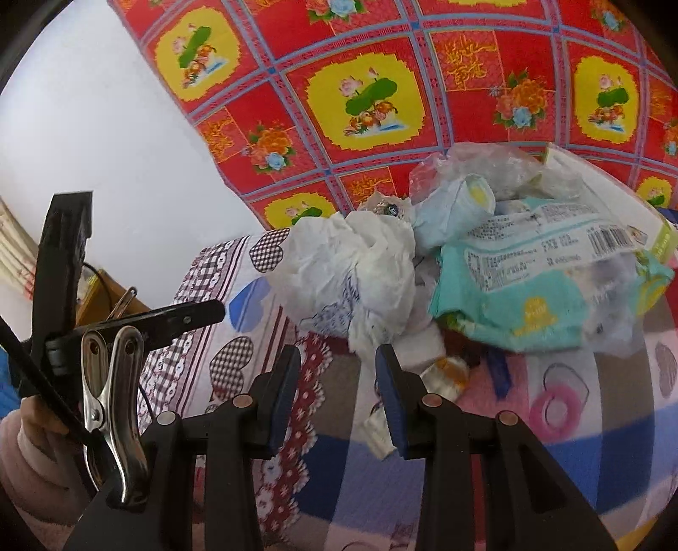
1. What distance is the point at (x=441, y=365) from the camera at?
18.8 centimetres.
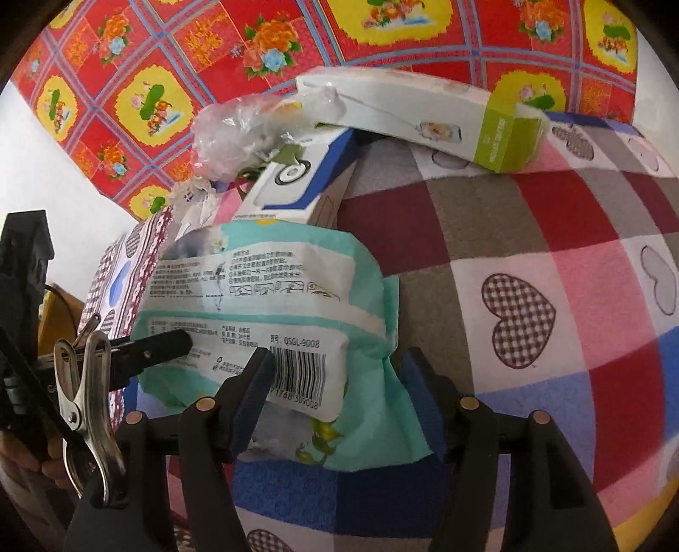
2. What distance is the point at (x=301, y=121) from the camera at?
20.9 centimetres.
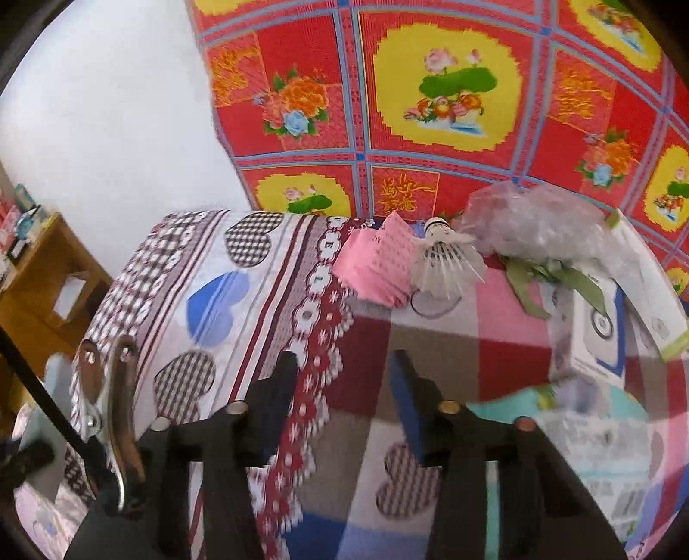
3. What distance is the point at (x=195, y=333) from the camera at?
22.1 centimetres.
